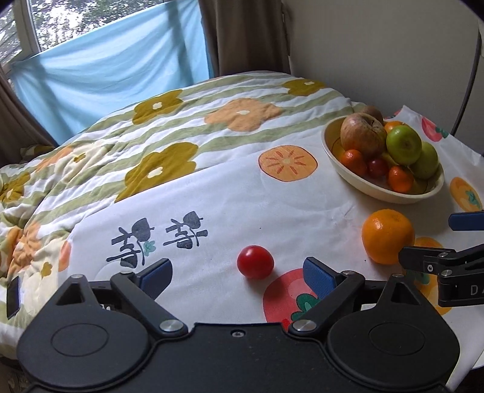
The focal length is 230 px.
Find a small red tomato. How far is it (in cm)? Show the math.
Position in the image: (254, 259)
Opposite edges: (239, 253), (270, 272)
Apparent span = sqrt((270 - 239)^2 + (272 - 253)^2) = 36 px
Physical span ≈ 3.3 cm
Depth = focal length * physical span / apparent span = 230 * 3.3 / 36 = 21.1 cm
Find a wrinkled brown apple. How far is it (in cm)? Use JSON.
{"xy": [363, 134], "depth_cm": 24.2}
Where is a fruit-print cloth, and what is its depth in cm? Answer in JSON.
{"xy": [281, 198], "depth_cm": 26.6}
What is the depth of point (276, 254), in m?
0.219
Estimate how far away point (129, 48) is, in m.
0.994
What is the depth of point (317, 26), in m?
0.862
